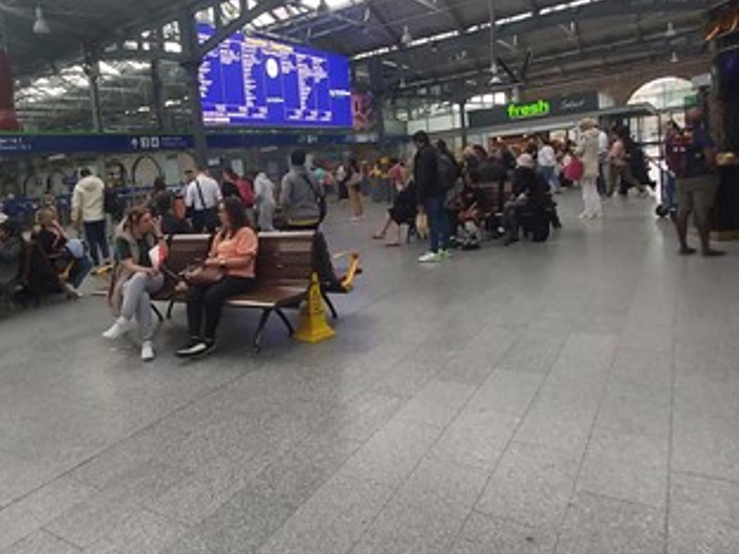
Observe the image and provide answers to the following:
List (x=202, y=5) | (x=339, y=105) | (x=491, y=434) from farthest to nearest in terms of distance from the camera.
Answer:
(x=339, y=105) → (x=202, y=5) → (x=491, y=434)

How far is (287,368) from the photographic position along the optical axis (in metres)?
4.42

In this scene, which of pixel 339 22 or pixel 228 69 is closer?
pixel 228 69

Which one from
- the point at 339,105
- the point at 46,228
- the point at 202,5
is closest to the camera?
the point at 46,228

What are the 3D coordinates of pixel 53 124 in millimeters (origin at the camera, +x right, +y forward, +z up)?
(-11870, 18500, 5742)

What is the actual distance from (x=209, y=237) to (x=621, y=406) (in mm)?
3883

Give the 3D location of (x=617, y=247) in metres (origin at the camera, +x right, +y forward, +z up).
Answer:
(3.33, 8.90, 0.49)

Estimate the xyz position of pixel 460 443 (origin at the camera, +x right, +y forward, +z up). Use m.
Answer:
(0.43, 3.23, -0.87)

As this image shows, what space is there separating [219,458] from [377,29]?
80.1 ft

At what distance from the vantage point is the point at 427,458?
3.09m

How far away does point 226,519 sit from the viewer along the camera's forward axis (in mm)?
2534

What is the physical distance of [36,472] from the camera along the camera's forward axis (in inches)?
115

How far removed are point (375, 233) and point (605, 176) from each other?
28.4 feet

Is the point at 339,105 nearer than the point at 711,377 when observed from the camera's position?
No

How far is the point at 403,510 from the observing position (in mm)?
2645

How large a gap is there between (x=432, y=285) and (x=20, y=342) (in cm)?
478

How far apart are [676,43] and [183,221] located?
3148cm

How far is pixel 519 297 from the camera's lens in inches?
248

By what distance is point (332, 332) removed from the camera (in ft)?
17.2

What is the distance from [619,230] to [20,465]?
9.76 m

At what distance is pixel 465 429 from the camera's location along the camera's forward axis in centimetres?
339

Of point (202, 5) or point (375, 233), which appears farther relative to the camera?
point (202, 5)

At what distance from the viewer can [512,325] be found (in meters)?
5.30
